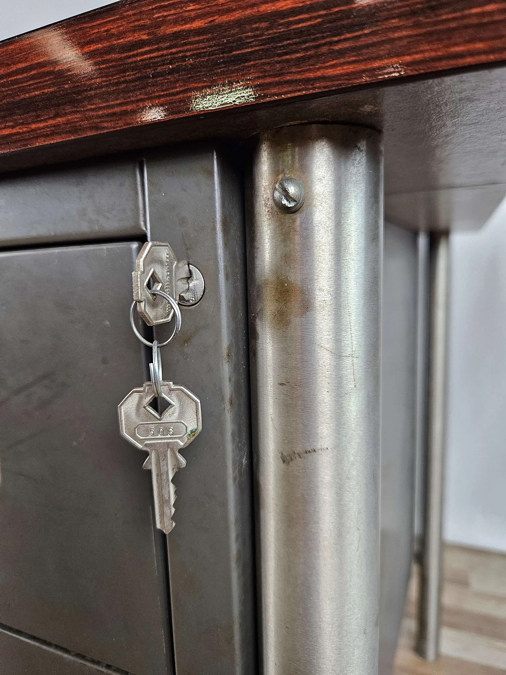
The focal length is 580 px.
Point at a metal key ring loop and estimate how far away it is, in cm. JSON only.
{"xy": [175, 314], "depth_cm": 18.9}
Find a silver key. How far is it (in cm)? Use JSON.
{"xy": [161, 438], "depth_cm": 19.6}
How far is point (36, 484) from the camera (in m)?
0.235
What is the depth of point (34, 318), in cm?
22.4
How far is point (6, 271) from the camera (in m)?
0.226
